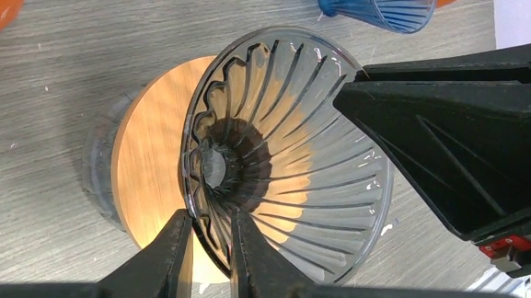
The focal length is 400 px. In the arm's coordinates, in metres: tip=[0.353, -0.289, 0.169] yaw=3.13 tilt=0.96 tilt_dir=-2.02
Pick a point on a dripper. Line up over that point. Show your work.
Dripper: pixel (283, 161)
Spot straight below the gripper: (156, 206)
Gap right in the picture ≈ 0.063 m
Gap up in the picture ≈ 0.022 m
Picture right, in the arm's axes = (cos(yaw), sin(yaw)) = (cos(3.13), sin(3.13)) = (-1.000, 0.012)
Picture up, in the arm's axes = (-sin(yaw), cos(yaw)) = (-0.012, -1.000)
Move = gap right × picture right + gap up × picture up = 0.063 × (-1.000, 0.012) + 0.022 × (-0.012, -1.000) = (-0.063, -0.021) m
Goal = tip + move = (0.353, -0.289) + (-0.063, -0.021) = (0.290, -0.310) m
Distance to move = √((-0.063)² + (-0.021)²) = 0.066 m
Lined up already (within 0.02 m)? 0.066 ≥ 0.02, so no
